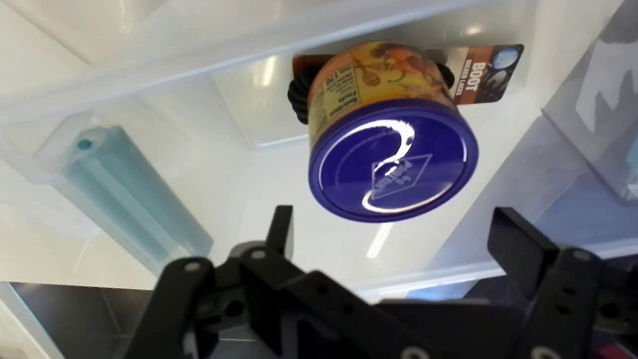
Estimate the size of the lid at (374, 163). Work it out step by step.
Physical size ~ 8.1 cm
Opposite edges: (309, 178), (476, 142)
Size in the image = sqrt((476 - 309)**2 + (178 - 142)**2) = 171 px
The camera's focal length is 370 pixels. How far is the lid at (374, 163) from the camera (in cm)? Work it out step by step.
Depth = focal length * physical size / size in the image = 370 * 8.1 / 171 = 17.5 cm
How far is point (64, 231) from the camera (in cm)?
35.7
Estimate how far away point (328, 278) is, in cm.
9.5
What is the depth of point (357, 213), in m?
0.200
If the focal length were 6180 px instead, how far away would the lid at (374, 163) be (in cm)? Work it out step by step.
Depth = focal length * physical size / size in the image = 6180 * 8.1 / 171 = 292.7 cm
